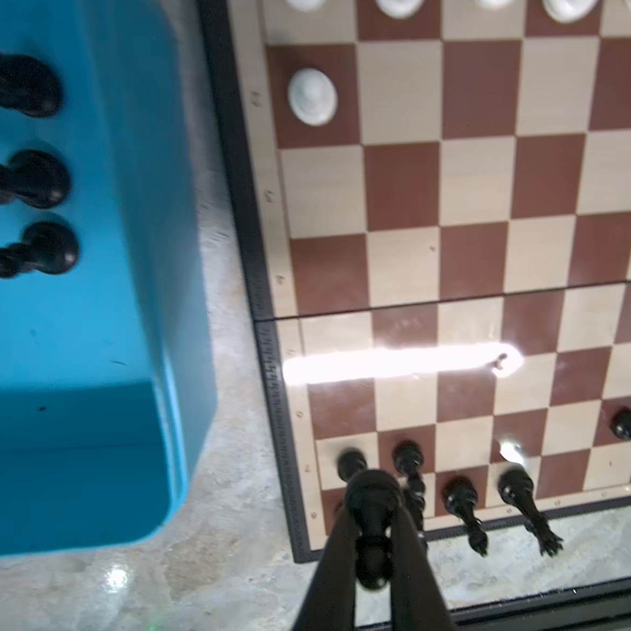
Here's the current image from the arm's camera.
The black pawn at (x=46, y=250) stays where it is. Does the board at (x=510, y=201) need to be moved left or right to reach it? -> left
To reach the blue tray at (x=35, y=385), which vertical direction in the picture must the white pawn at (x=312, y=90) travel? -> down
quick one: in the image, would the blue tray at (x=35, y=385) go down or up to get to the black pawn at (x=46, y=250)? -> up
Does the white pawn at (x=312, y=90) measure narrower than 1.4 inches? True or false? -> true
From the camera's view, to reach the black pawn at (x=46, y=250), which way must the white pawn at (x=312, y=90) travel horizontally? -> left
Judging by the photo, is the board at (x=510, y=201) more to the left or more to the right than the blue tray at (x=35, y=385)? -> right
